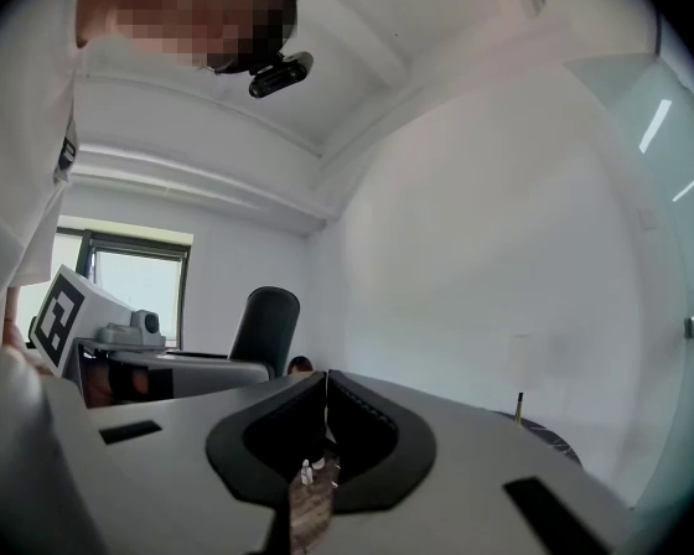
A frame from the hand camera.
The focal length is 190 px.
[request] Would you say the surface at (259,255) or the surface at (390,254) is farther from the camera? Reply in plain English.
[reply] I'd go with the surface at (259,255).
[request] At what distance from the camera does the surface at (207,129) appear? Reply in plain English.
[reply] Somewhere near 1.200 meters.
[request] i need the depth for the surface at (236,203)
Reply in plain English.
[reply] 1.195 meters from the camera.
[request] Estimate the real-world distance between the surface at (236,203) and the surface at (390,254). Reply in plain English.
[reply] Around 1.162 meters.
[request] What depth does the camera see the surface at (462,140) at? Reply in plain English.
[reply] Roughly 0.862 meters.
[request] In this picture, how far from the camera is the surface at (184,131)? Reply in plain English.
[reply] Depth: 1.041 meters.
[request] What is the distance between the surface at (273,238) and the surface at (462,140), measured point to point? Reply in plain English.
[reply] About 1.609 meters, straight-line.
